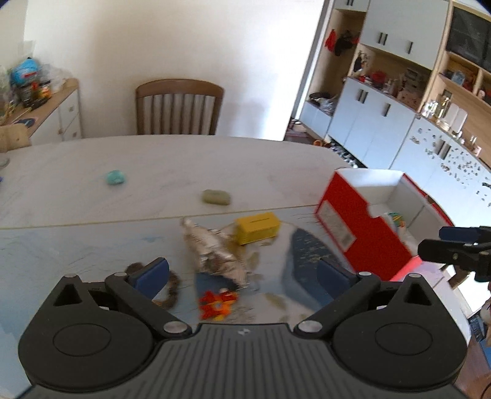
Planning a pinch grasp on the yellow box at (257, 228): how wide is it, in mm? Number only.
42
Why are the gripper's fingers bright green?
They aren't green; they're black.
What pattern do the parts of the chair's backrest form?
The backrest has a row of upright slats with gaps between them.
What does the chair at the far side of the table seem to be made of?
The chair seems to be made of wood.
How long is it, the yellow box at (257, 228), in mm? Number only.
80
